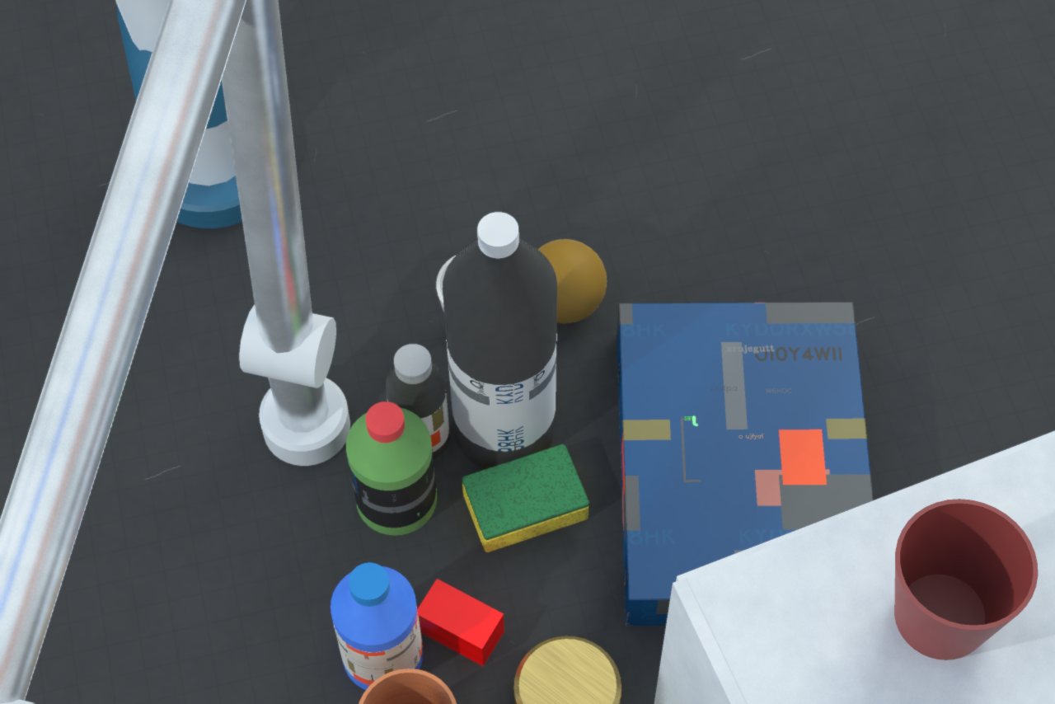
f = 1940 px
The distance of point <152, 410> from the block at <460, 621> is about 0.3 m.
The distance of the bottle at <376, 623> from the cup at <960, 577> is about 0.4 m.
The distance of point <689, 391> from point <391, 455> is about 0.3 m.
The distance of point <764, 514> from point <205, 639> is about 0.5 m.
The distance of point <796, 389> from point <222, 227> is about 0.5 m.
